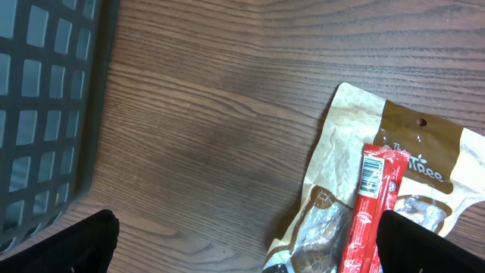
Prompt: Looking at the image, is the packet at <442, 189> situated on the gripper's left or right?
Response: Right.

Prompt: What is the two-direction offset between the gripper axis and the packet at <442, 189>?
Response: Right: 16.7 centimetres, down: 5.6 centimetres.

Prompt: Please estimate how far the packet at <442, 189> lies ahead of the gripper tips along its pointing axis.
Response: About 9.3 centimetres.

